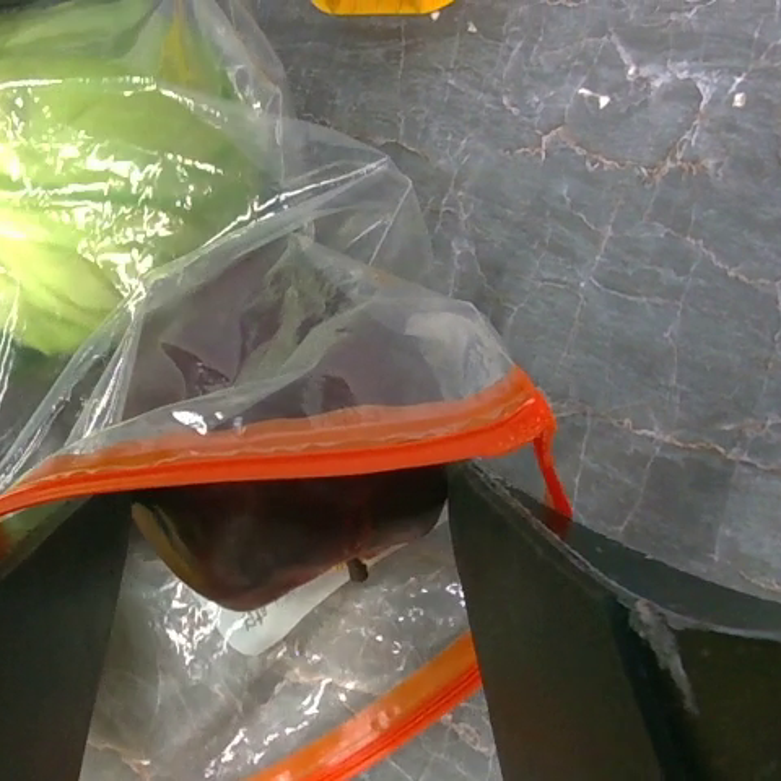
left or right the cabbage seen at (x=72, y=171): Left
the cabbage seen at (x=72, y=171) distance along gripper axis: 5.8 cm
